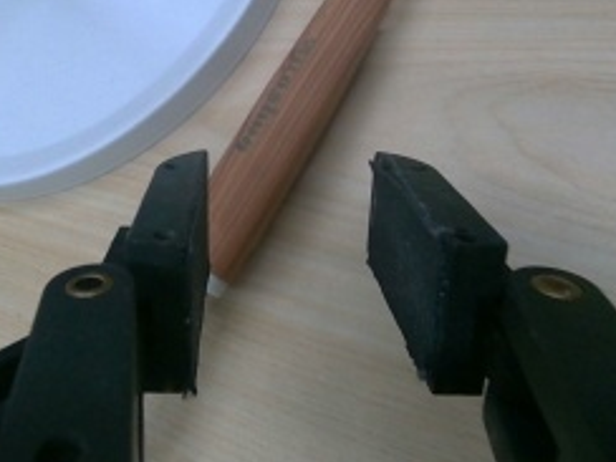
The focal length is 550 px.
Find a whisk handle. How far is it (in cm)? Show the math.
Location: (304, 99)
Endpoints: (270, 79), (333, 118)
Size in the image = √((333 - 270)² + (118 - 79)²) = 74 px
Actual size ≈ 2.0 cm
Depth = focal length · actual size / size in the image = 550 · 2.0 / 74 = 14.9 cm
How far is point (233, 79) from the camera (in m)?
0.182
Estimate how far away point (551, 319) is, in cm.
6.3
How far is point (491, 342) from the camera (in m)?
0.073
